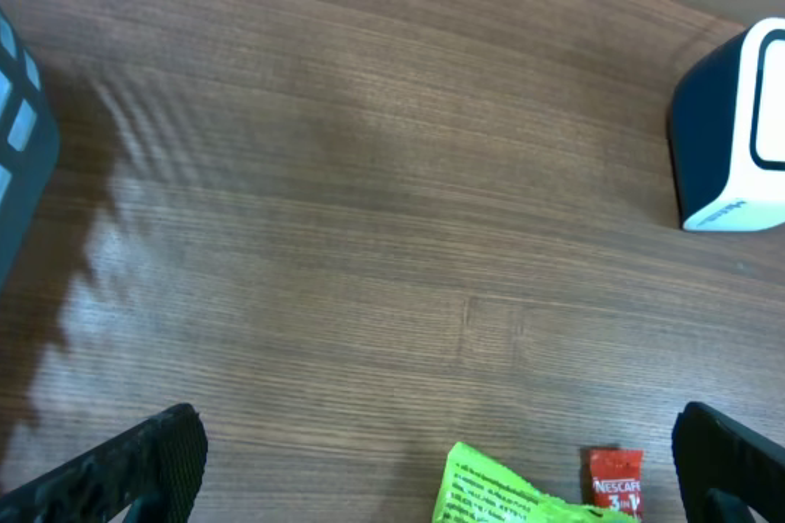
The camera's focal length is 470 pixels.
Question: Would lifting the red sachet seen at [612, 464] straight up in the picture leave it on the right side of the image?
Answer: Yes

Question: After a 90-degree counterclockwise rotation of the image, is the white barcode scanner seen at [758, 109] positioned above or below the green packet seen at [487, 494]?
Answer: Above

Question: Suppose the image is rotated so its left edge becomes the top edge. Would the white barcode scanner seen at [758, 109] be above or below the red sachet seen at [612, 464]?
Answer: Below

